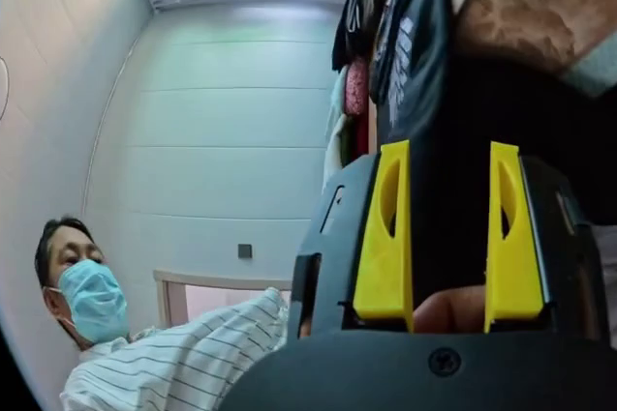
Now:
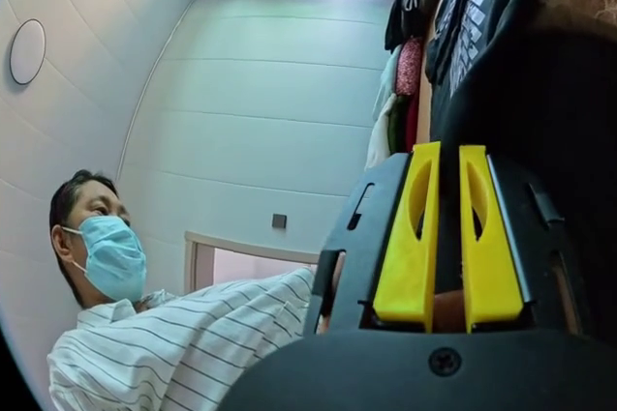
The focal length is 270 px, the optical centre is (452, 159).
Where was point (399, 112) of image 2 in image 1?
[350, 133]
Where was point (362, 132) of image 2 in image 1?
[317, 153]
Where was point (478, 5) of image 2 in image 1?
[407, 32]
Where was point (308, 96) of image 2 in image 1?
[261, 121]
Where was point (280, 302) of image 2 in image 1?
[252, 321]
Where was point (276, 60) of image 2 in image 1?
[227, 87]
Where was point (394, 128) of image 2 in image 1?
[346, 148]
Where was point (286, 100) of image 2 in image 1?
[239, 127]
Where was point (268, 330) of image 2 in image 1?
[244, 346]
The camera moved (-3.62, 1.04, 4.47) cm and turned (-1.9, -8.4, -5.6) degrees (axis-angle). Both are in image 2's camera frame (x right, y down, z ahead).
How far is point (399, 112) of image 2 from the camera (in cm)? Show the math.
Same point in image 1: (350, 133)
Lens distortion: small
Without the rotation = (350, 133) rotated by (1.9, 8.4, 5.6) degrees = (396, 118)
Disparity in y = 118 - 112 = 6 px, too small to triangulate
Depth by eye ≈ 118.2 cm
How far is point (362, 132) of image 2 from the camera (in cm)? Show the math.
Same point in image 1: (317, 153)
Lens distortion: too large to triangulate
Depth by eye ≈ 204.3 cm
